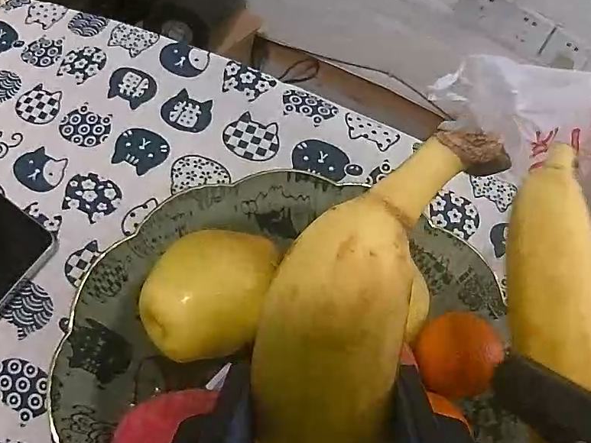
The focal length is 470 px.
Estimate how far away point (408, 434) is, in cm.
8.9
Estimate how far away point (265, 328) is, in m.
0.108
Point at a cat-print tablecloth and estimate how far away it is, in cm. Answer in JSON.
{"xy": [55, 108], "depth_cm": 30.0}
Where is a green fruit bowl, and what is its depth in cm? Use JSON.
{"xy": [108, 268], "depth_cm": 22.0}
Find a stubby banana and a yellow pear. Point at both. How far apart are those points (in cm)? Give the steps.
Stubby banana: pixel (338, 352), depth: about 9.8 cm
Yellow pear: pixel (208, 302), depth: about 21.1 cm
Gap in the image plane: about 5.5 cm
Depth gap = 21.1 - 9.8 = 11.3 cm
Straight-line distance = sqrt(gap in the image plane^2 + depth gap^2) = sqrt(5.5^2 + 11.3^2) = 12.6 cm
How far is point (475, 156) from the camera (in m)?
0.115
